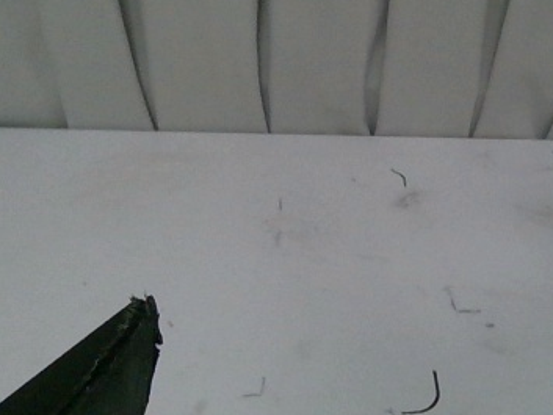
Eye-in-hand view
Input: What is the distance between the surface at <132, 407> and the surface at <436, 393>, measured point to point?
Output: A straight line from the surface at <132, 407> to the surface at <436, 393> would be 0.341 m long.
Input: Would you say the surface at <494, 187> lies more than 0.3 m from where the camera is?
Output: Yes
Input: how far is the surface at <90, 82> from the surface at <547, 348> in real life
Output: The distance of the surface at <547, 348> from the surface at <90, 82> is about 0.502 m.
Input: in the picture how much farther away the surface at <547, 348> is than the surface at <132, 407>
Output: Subtracting the depth of the surface at <132, 407> from that of the surface at <547, 348> gives 0.331 m.
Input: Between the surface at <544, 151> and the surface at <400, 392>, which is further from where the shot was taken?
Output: Looking at the surface at <400, 392> and the surface at <544, 151>, the one further back is the surface at <544, 151>.
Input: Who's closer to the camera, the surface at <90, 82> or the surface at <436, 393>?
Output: Comparing the surface at <90, 82> with the surface at <436, 393>, the nearer to the camera is the surface at <436, 393>.
